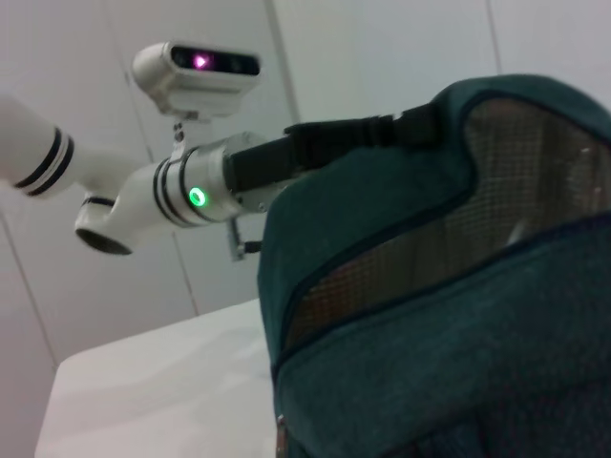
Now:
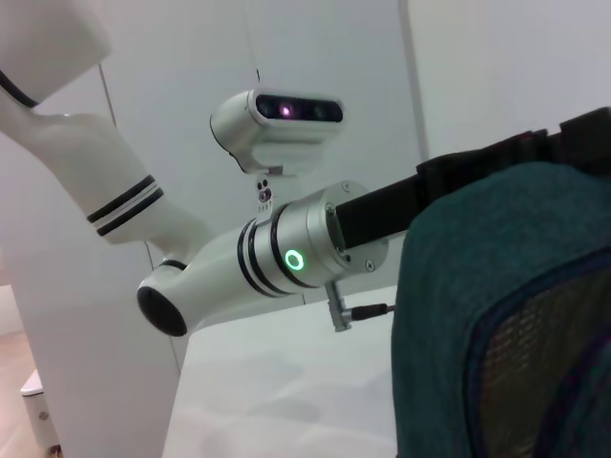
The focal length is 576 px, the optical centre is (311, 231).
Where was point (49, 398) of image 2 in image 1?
out of view
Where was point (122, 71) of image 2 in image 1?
out of view
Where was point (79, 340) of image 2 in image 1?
out of view
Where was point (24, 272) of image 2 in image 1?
out of view
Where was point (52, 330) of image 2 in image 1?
out of view
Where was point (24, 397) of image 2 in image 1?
out of view
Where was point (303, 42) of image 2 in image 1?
hidden
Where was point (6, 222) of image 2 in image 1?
out of view
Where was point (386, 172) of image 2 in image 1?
hidden
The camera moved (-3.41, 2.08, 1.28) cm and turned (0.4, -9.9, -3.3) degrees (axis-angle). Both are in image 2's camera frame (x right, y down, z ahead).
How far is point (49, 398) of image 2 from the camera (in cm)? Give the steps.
Match in image 1: out of view, so can't triangulate
Depth by eye: about 158.5 cm
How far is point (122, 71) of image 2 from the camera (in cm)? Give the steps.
Match in image 1: out of view, so can't triangulate
Depth by eye: about 135.4 cm
